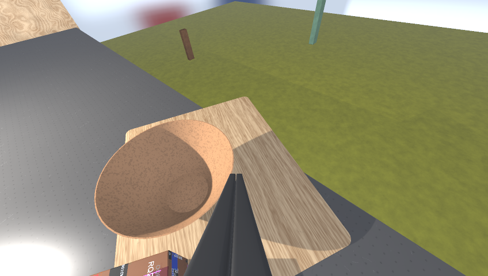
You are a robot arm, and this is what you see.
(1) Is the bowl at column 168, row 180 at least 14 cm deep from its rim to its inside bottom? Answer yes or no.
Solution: no
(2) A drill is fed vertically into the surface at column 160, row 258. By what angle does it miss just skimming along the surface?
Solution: around 90 deg
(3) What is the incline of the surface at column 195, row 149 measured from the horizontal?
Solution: around 57 deg
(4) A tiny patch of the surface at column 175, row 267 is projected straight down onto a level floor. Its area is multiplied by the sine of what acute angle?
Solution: around 0 deg
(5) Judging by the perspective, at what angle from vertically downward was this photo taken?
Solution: around 42 deg
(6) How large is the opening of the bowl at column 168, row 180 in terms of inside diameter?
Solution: around 17 cm
